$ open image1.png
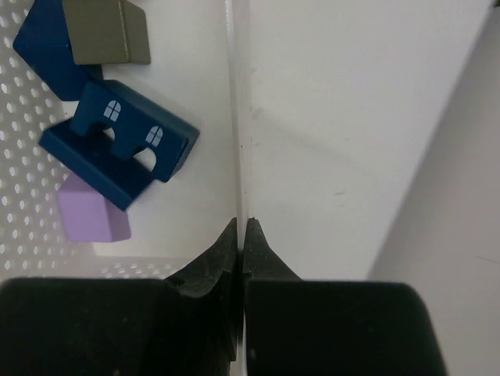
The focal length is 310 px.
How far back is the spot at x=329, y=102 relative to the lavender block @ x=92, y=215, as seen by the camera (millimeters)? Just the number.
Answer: 80
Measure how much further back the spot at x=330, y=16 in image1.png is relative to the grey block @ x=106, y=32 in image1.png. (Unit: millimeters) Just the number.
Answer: 104
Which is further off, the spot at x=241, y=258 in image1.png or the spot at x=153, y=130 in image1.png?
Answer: spot at x=153, y=130 in image1.png
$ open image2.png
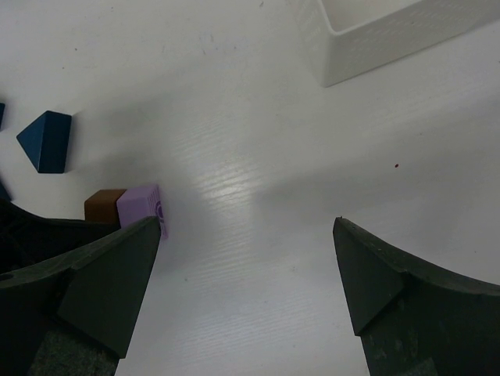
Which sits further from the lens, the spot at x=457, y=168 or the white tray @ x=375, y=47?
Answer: spot at x=457, y=168
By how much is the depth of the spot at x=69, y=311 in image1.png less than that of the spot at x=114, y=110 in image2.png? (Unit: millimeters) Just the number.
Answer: 255
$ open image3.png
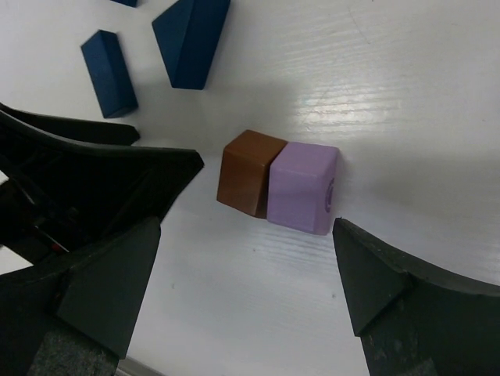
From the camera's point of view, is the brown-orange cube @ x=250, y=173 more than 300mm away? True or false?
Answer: False.
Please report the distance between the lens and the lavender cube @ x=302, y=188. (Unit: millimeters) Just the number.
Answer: 158
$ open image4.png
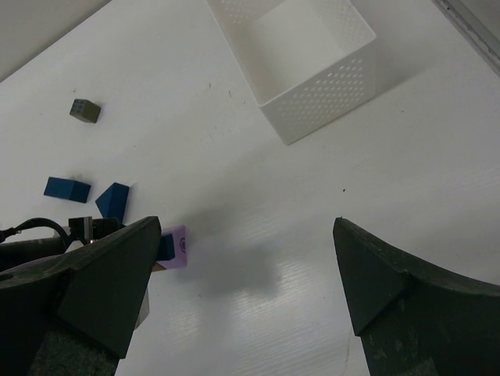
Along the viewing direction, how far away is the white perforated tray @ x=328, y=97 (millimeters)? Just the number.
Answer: 311
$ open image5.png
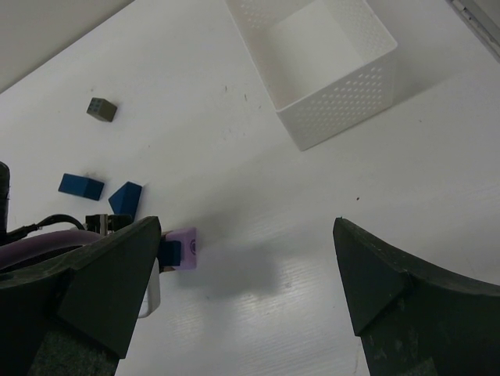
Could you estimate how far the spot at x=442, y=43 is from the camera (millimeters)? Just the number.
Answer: 346
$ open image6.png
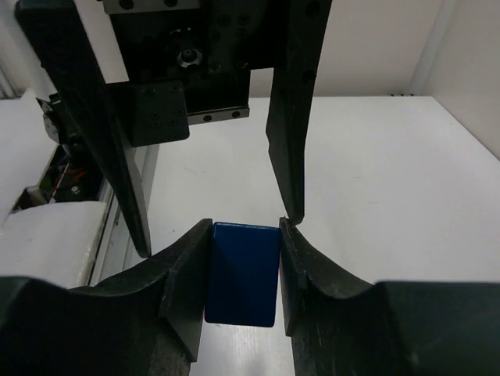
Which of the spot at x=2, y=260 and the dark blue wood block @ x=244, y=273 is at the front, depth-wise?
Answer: dark blue wood block @ x=244, y=273
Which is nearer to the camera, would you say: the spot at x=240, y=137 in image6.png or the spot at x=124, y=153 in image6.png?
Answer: spot at x=124, y=153 in image6.png
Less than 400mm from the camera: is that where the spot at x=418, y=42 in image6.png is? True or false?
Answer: False.
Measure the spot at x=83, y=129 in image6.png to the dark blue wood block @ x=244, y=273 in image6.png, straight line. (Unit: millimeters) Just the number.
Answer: 99
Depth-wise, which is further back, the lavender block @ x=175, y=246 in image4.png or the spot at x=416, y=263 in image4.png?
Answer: lavender block @ x=175, y=246 in image4.png
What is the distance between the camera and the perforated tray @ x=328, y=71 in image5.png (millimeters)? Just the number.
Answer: 386
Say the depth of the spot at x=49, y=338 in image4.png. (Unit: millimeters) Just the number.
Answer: 72
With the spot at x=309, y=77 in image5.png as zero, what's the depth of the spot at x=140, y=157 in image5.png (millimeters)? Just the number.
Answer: 70
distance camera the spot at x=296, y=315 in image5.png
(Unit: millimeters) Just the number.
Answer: 327
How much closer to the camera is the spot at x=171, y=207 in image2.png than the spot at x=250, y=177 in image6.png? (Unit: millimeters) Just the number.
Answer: 281
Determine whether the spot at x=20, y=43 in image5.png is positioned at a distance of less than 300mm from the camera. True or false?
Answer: False.
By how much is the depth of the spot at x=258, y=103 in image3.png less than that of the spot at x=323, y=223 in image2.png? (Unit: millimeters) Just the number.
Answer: 73
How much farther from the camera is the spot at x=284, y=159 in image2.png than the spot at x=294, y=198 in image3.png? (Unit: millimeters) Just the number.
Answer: 101
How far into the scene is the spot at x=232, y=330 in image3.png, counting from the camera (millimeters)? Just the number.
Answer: 244
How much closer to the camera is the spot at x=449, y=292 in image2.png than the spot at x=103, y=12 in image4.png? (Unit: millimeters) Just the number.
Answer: 503
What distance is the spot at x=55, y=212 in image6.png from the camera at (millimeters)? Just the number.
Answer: 473
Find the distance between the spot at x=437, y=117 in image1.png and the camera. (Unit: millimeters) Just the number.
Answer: 405
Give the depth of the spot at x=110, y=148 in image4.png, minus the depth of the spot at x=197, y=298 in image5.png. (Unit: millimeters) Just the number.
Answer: 103
